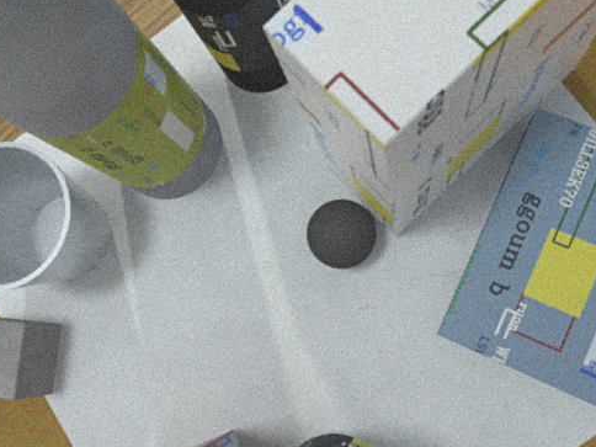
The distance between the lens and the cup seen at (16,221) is 456 mm.
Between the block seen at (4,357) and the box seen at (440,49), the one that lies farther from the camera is the block.
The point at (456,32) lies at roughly 229 mm from the camera.
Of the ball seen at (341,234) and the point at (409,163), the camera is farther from the ball seen at (341,234).
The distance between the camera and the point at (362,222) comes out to 403 mm.
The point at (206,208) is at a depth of 459 mm.
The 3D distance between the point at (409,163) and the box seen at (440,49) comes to 61 mm.
